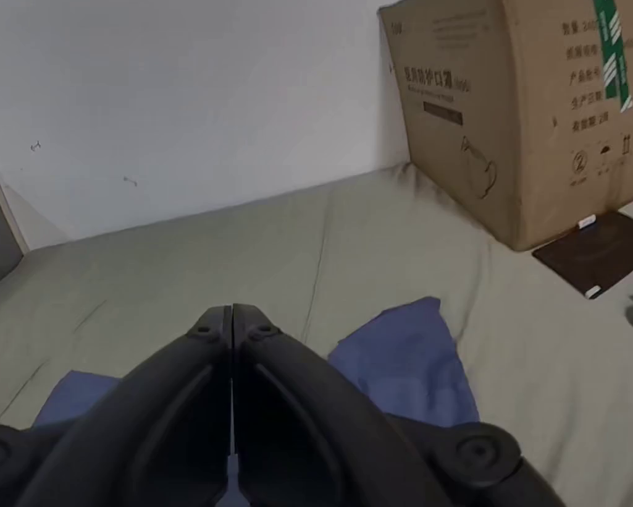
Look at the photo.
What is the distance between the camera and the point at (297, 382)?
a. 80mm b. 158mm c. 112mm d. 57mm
a. 80mm
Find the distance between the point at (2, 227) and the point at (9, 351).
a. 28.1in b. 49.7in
a. 28.1in
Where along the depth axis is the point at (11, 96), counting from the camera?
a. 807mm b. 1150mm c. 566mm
a. 807mm
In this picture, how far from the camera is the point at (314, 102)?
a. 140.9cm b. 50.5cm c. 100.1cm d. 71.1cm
c. 100.1cm
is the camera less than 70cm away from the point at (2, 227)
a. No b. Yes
a. No
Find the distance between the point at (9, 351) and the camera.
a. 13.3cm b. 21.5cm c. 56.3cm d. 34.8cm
c. 56.3cm
